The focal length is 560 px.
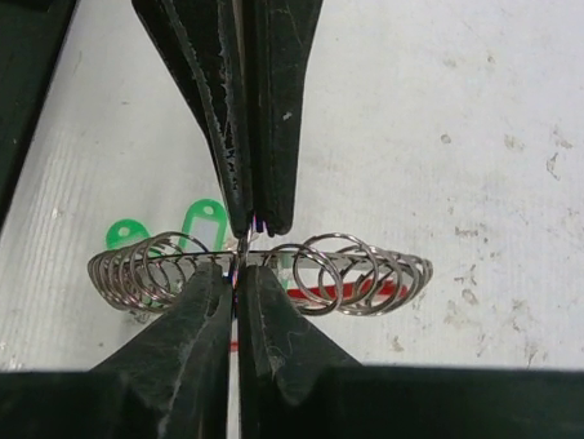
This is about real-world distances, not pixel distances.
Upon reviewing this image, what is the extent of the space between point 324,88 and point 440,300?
14.4cm

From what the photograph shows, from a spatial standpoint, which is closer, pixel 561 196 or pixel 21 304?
pixel 21 304

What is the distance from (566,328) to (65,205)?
0.296 meters

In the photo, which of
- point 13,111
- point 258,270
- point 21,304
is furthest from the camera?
point 13,111

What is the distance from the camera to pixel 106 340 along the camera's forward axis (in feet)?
0.887

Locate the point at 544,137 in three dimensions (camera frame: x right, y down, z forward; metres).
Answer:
(0.167, -0.055, 0.386)

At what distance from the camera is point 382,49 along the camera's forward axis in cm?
37.2

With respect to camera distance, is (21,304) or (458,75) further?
(458,75)

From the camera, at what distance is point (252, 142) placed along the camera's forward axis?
12.3 centimetres

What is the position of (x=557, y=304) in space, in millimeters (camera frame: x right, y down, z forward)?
(158, 50, 349)

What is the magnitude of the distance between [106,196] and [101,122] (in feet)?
0.146

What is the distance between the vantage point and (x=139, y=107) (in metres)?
0.313

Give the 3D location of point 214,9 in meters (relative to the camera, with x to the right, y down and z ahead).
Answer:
(-0.015, -0.041, 0.107)

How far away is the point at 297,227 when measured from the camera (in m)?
0.317

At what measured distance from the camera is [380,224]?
1.090ft

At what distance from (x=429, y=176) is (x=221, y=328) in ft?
0.882

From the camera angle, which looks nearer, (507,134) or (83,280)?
(83,280)

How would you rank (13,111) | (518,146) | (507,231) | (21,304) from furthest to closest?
1. (518,146)
2. (507,231)
3. (13,111)
4. (21,304)

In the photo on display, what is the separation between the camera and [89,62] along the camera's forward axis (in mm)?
313

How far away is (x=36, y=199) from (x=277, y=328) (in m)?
0.227

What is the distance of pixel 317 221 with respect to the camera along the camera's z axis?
0.321 metres

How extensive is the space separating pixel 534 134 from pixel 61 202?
303 mm

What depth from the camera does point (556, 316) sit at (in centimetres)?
34.6
